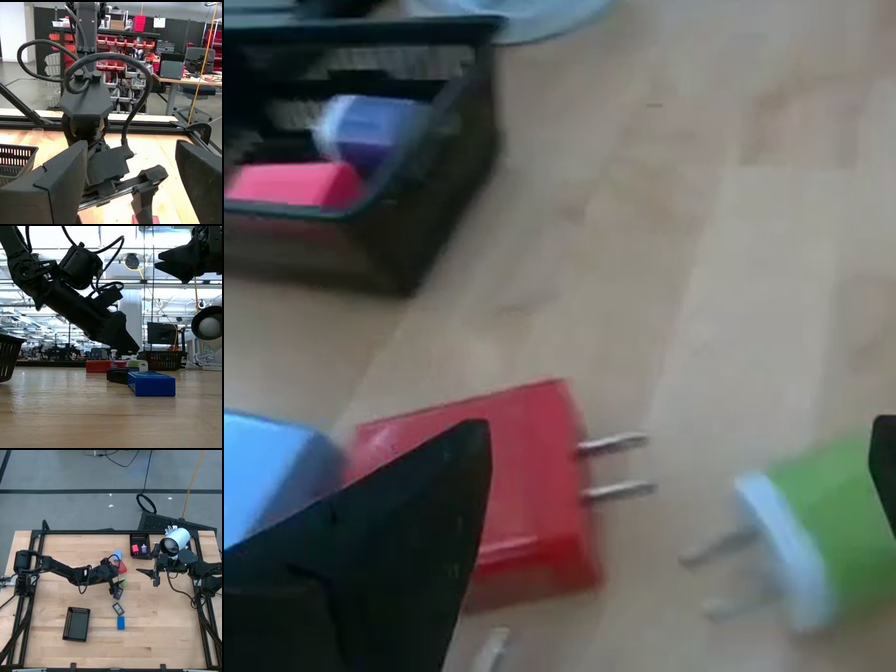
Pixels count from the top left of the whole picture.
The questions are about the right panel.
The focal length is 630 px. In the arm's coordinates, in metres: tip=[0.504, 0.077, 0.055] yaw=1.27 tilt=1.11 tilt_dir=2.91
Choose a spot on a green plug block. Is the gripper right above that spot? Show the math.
Green plug block: pixel (830, 536)
Going straight down, the gripper lands at: (696, 563)
Gap right in the image ≈ 0.028 m
Gap up in the image ≈ -0.004 m
Image right, in the arm's axes = (cos(yaw), sin(yaw)) = (cos(1.27), sin(1.27)) = (0.296, 0.955)
Image up, in the arm's axes = (-sin(yaw), cos(yaw)) = (-0.955, 0.296)
Move = gap right · image right + gap up · image up = 0.028 · (0.296, 0.955) + (-0.004) · (-0.955, 0.296) = (0.012, 0.026) m
New position = tip + move = (0.504, 0.077) + (0.012, 0.026) = (0.516, 0.103) m
Length of the move = √(0.012² + 0.026²) = 0.029 m
Lined up (within 0.02 m)? 0.029 ≥ 0.02, so no
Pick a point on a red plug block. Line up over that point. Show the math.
Red plug block: pixel (538, 482)
Going straight down, the gripper lands at: (696, 563)
Gap right in the image ≈ -0.032 m
Gap up in the image ≈ 0.010 m
Image right, in the arm's axes = (cos(yaw), sin(yaw)) = (cos(1.27), sin(1.27)) = (0.296, 0.955)
Image up, in the arm's axes = (-sin(yaw), cos(yaw)) = (-0.955, 0.296)
Move = gap right · image right + gap up · image up = -0.032 · (0.296, 0.955) + 0.010 · (-0.955, 0.296) = (-0.019, -0.028) m
New position = tip + move = (0.504, 0.077) + (-0.019, -0.028) = (0.485, 0.049) m
Length of the move = √((-0.019)² + (-0.028)²) = 0.034 m
Lined up before moving (within 0.02 m)? 0.034 ≥ 0.02, so no
